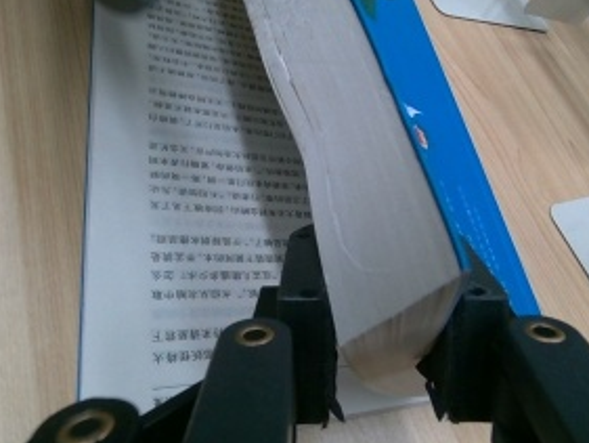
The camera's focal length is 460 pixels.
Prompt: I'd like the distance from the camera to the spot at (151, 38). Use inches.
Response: 8.4 in.

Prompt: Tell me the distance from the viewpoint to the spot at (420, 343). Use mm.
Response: 83 mm.

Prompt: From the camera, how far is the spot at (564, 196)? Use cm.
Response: 27.6 cm, roughly.

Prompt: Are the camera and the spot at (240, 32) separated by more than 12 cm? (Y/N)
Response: Y

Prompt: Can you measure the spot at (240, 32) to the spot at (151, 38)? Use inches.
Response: Just about 1.8 in.

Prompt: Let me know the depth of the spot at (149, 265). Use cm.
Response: 16.5 cm from the camera.

